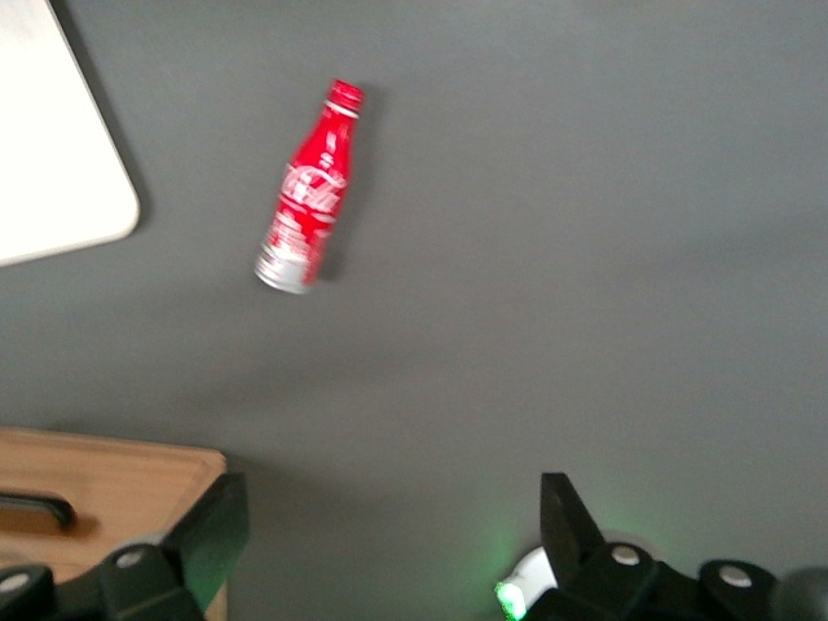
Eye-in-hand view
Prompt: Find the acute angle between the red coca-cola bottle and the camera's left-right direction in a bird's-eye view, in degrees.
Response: 67

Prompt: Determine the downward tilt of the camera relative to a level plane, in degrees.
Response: 67

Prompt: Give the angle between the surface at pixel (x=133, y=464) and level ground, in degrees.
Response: 87

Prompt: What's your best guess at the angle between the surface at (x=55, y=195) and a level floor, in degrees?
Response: 3

